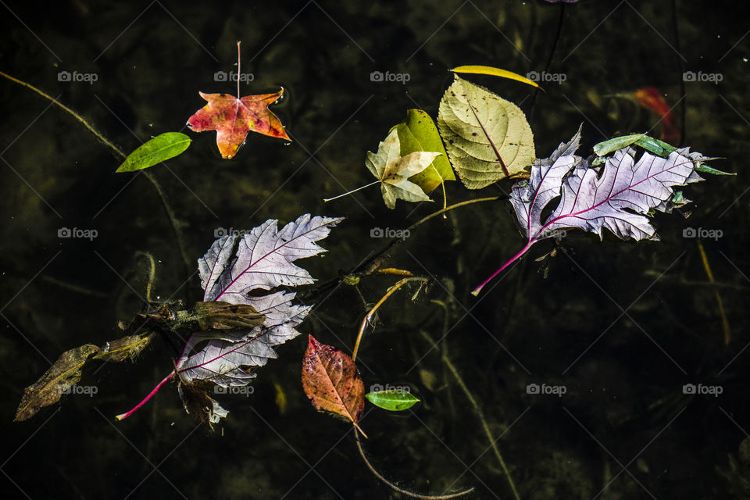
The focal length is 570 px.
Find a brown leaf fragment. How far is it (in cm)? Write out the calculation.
Location: (333, 381)
Endpoints: (309, 336), (363, 433)
Size in the image = √((363 - 309)² + (433 - 336)²) = 111 px
True size ≈ 6.5 cm
Depth = focal length × true size / size in the image = 570 × 6.5 / 111 = 33.4 cm
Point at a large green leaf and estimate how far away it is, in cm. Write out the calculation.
Location: (483, 134)
Endpoints: (449, 87), (514, 176)
Size in the image = √((514 - 449)² + (176 - 87)²) = 110 px
True size ≈ 6.4 cm
Depth = focal length × true size / size in the image = 570 × 6.4 / 110 = 33.2 cm
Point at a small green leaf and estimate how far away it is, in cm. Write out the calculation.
Location: (427, 142)
Endpoints: (408, 109), (438, 185)
Size in the image = √((438 - 408)² + (185 - 109)²) = 82 px
True size ≈ 4.8 cm
Depth = focal length × true size / size in the image = 570 × 4.8 / 82 = 33.4 cm
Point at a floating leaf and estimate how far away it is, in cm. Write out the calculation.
Location: (598, 194)
Endpoints: (516, 213), (706, 159)
Size in the image = √((706 - 516)² + (213 - 159)²) = 198 px
True size ≈ 11.2 cm
Depth = focal length × true size / size in the image = 570 × 11.2 / 198 = 32.2 cm
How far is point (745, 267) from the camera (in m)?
0.355
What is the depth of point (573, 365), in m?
0.357
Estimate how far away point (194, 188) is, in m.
0.353
